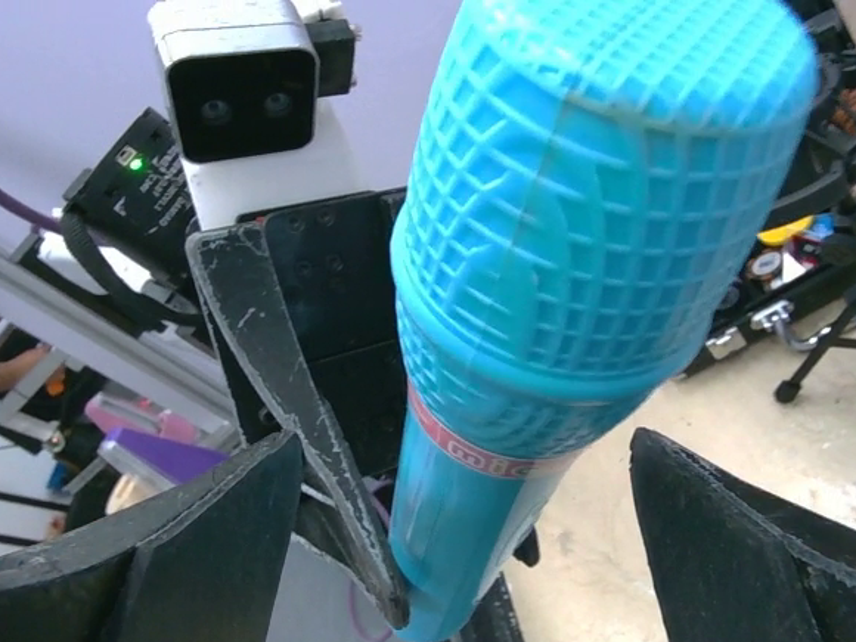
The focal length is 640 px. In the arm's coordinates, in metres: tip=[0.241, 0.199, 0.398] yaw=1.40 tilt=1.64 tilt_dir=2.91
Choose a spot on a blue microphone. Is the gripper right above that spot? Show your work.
Blue microphone: pixel (614, 118)
Spot straight below the gripper: below the image
Error right in the image ≈ 0.070 m
Error up in the image ≈ -0.029 m (measured parallel to the ground, though from here the point appears above the landing spot)
Image right, in the arm's axes = (cos(yaw), sin(yaw)) = (cos(1.40), sin(1.40)) = (0.170, 0.985)
Image up, in the arm's axes = (-sin(yaw), cos(yaw)) = (-0.985, 0.170)
Move = error right * image right + error up * image up = 0.070 * (0.170, 0.985) + (-0.029) * (-0.985, 0.170) = (0.040, 0.064) m
Goal = tip + move = (0.241, 0.199) + (0.040, 0.064) = (0.281, 0.263) m
Distance to move = sqrt(0.040^2 + 0.064^2) = 0.075 m
Lined up (within 0.02 m)? 0.075 >= 0.02, so no
